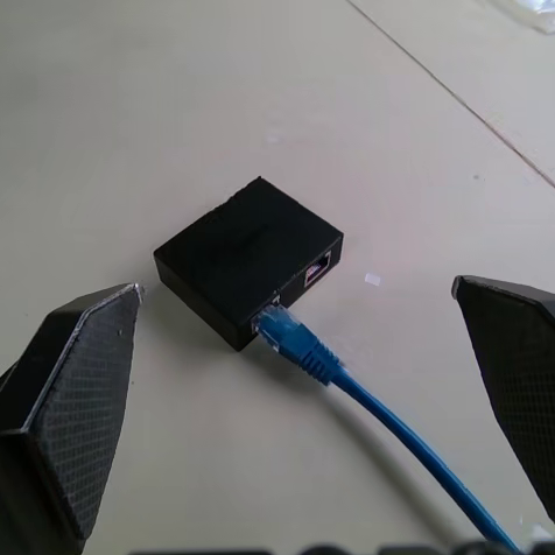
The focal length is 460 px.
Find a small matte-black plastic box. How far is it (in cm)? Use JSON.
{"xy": [254, 253], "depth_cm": 17.3}
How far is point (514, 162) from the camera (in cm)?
21.9
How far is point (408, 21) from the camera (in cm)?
30.5
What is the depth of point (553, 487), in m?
0.07
